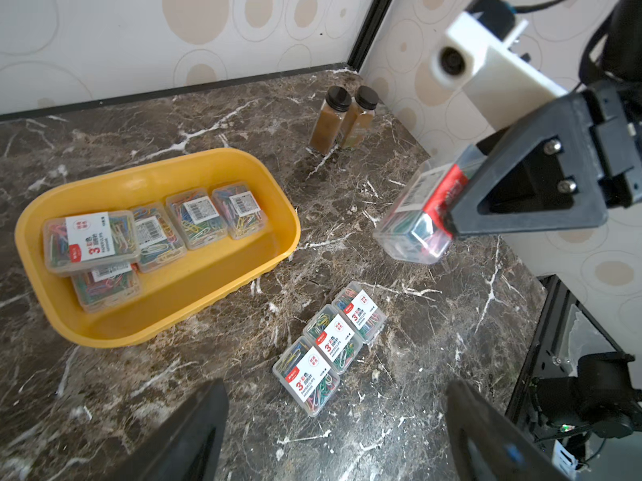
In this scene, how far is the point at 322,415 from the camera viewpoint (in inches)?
12.61

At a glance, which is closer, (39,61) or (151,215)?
(151,215)

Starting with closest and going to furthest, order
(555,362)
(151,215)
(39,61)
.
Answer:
(151,215) → (39,61) → (555,362)

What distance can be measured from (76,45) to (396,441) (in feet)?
2.082

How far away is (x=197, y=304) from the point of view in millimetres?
266

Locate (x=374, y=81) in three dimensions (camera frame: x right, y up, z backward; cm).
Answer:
(15.2, 41.7, -74.8)

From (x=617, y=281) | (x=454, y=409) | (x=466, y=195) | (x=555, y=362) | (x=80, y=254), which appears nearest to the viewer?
(x=454, y=409)

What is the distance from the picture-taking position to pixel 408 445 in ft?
1.113

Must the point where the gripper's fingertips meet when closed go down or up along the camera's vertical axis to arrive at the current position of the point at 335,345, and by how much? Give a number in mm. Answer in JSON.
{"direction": "down", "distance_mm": 73}

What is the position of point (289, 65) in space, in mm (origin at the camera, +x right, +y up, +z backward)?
(-72, 376, -623)

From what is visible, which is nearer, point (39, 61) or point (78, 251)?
point (78, 251)

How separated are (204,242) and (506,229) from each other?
319mm

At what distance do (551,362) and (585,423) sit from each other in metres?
0.137

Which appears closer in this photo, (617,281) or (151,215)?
(151,215)

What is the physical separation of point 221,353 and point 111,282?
13.2 centimetres

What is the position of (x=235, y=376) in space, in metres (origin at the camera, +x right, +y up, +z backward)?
(-0.095, -0.143, -0.309)

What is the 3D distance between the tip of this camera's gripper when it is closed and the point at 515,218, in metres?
0.124

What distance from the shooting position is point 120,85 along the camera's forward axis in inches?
17.07

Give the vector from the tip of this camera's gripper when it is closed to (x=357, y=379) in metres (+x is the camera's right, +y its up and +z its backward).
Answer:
(0.044, -0.121, -0.259)

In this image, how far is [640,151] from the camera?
14.1 cm

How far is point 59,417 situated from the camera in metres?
0.250

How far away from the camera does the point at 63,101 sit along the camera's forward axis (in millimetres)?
401

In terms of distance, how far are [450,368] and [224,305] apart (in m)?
0.345

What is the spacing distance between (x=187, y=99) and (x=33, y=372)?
39.3 centimetres

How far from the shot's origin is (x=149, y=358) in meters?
0.289

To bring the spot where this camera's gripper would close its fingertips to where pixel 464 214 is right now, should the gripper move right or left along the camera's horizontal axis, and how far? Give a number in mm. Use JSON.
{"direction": "right", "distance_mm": 70}

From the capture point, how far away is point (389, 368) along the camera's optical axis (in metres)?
0.375
